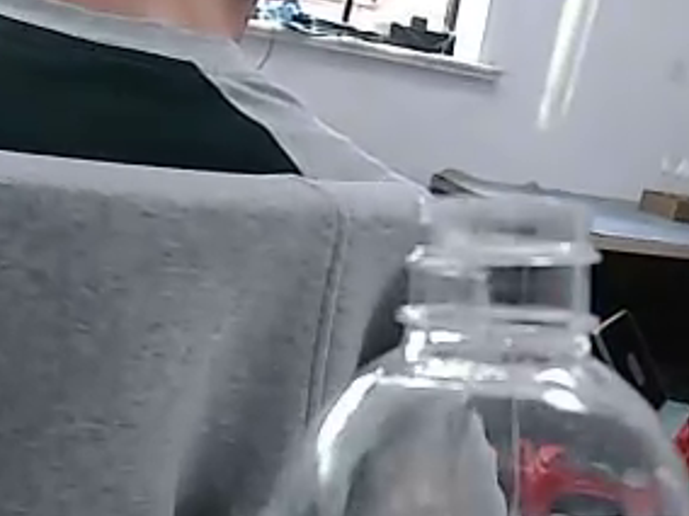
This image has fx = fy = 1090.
Need depth of the surface at (687, 306) from the camera. No need to be exact. Spell it out.
=> One hundred ninety-nine centimetres.
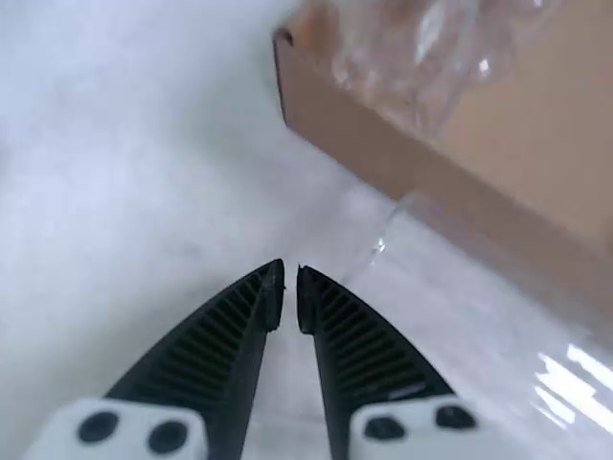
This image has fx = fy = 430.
Need depth of the surface at (94, 195) from the camera. No need to be exact. Spell it out.
=> Seventeen centimetres.
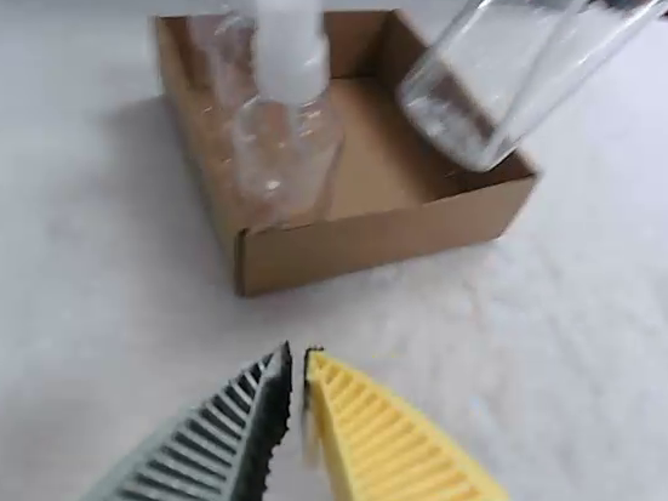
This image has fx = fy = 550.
Need depth of the surface at (443, 490) from the camera. No need to be exact. Spell it out.
=> Eight centimetres.
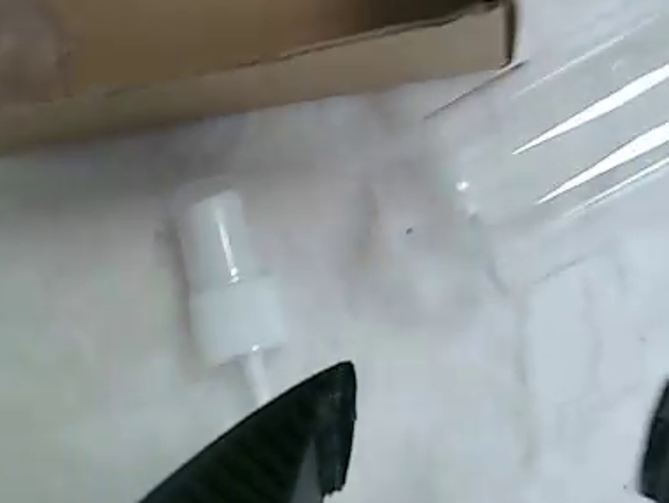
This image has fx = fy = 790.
Need depth of the surface at (366, 384) from the camera. No need to be exact. Spell it out.
=> Twenty-one centimetres.
